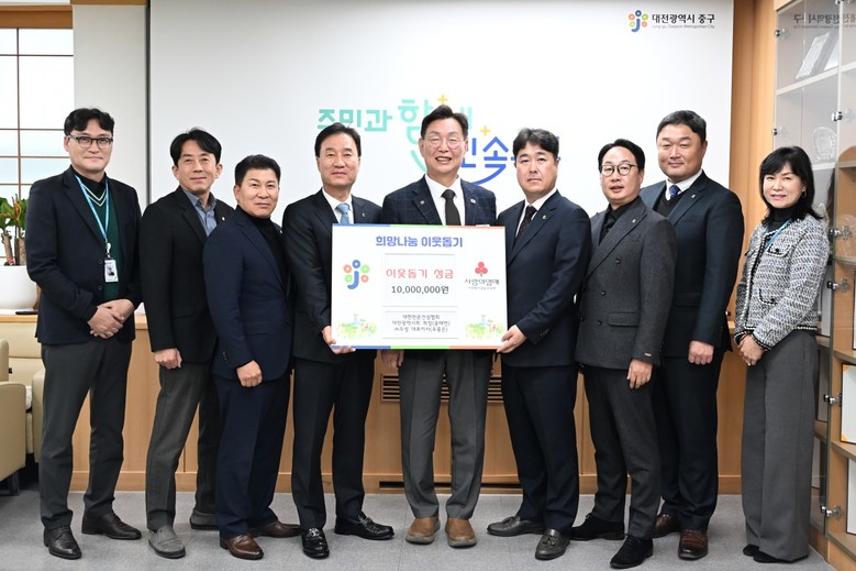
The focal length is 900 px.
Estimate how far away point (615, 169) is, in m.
3.438
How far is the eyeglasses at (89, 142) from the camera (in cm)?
366.0
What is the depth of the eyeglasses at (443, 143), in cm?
356.1
